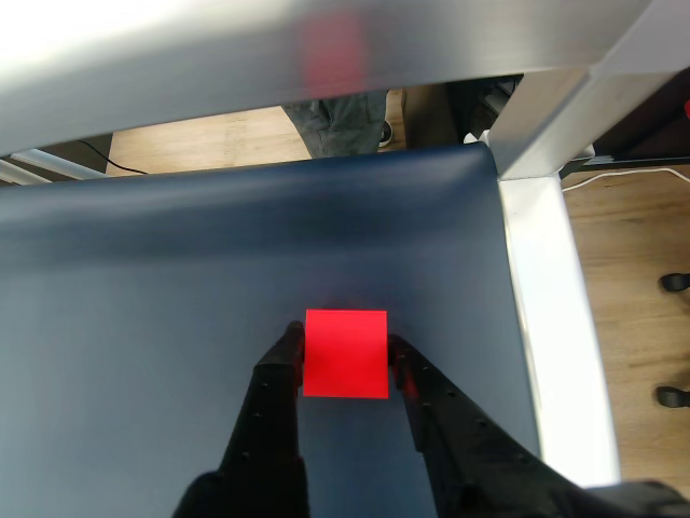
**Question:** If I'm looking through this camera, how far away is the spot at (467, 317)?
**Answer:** 15.8 centimeters

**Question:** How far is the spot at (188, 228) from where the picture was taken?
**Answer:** 17.2 centimeters

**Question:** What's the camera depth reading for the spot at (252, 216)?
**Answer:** 16.9 centimeters

